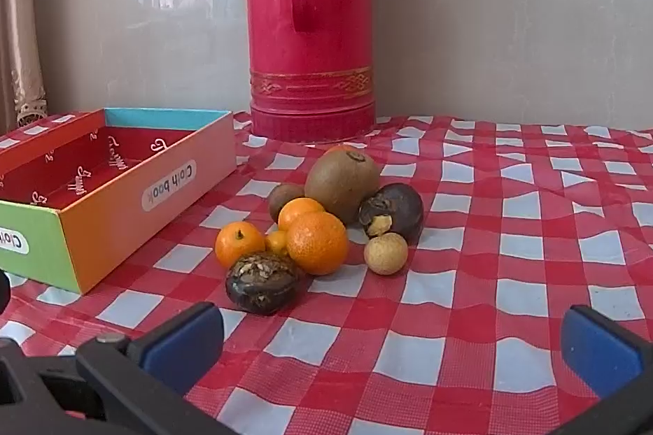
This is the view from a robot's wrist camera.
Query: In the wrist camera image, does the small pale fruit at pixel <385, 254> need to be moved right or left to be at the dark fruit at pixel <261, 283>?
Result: left
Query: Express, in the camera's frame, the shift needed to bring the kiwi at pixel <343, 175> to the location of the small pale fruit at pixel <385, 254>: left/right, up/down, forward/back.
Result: 1.2 inches to the right, 1.9 inches down, 1.8 inches back
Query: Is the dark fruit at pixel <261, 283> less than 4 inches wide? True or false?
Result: true
